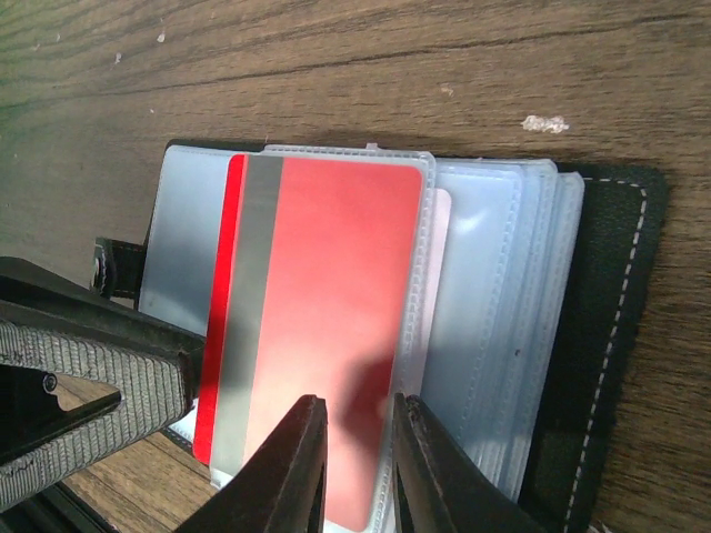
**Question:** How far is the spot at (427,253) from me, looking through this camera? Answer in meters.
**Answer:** 0.092

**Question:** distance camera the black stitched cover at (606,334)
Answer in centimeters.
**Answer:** 7.9

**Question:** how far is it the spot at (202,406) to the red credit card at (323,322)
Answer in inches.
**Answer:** 1.8

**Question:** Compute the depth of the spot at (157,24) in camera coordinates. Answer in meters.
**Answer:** 0.178

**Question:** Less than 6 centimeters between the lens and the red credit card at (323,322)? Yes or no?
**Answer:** no

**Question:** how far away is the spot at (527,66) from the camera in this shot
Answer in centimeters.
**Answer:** 9.6

